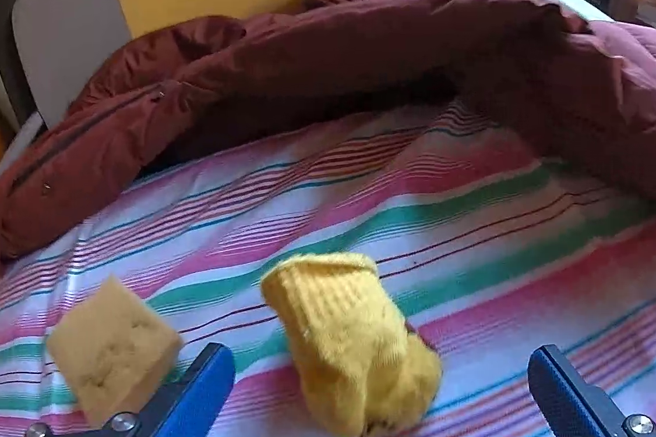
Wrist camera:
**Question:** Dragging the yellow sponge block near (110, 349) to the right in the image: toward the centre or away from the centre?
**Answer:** toward the centre

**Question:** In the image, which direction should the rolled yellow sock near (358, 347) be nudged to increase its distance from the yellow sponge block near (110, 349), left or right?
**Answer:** right

